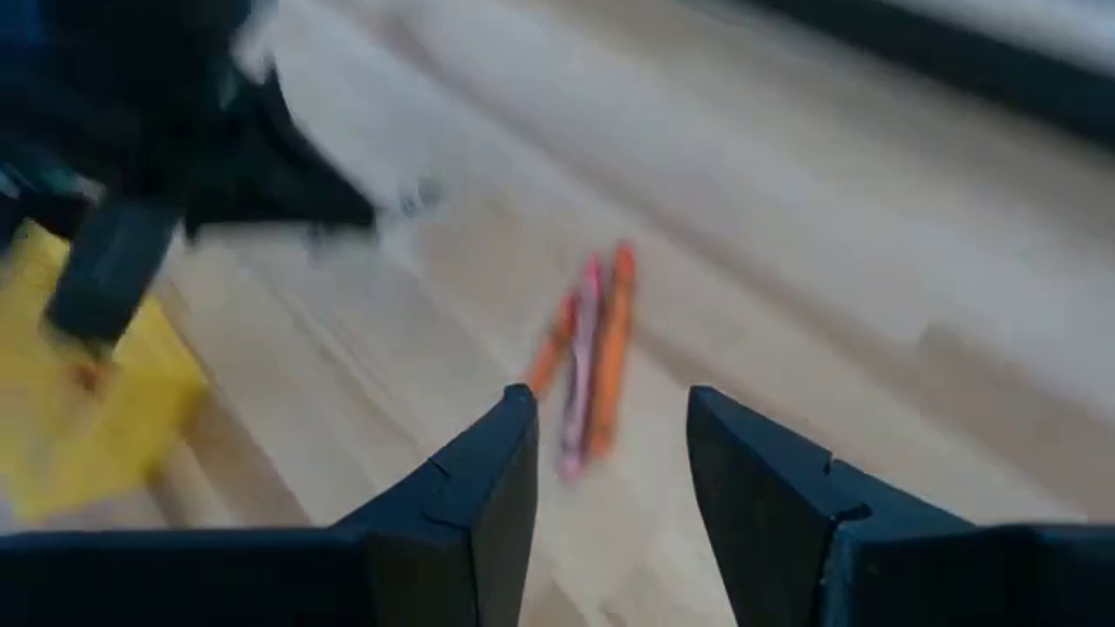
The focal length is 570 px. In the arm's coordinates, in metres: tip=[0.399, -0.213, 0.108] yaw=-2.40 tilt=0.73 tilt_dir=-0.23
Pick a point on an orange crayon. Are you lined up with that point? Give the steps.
Orange crayon: pixel (614, 338)
Where the gripper would land, going straight down: (738, 426)
Gap right in the picture ≈ -0.047 m
Gap up in the picture ≈ 0.036 m
Picture right, in the arm's axes = (cos(yaw), sin(yaw)) = (cos(-2.40), sin(-2.40)) = (-0.737, -0.675)
Picture up, in the arm's axes = (-sin(yaw), cos(yaw)) = (0.675, -0.737)
Move = gap right * picture right + gap up * picture up = -0.047 * (-0.737, -0.675) + 0.036 * (0.675, -0.737) = (0.059, 0.005) m
Goal = tip + move = (0.399, -0.213) + (0.059, 0.005) = (0.458, -0.208) m
Distance to move = sqrt(0.059^2 + 0.005^2) = 0.059 m
Lined up (within 0.02 m)? 0.059 >= 0.02, so no
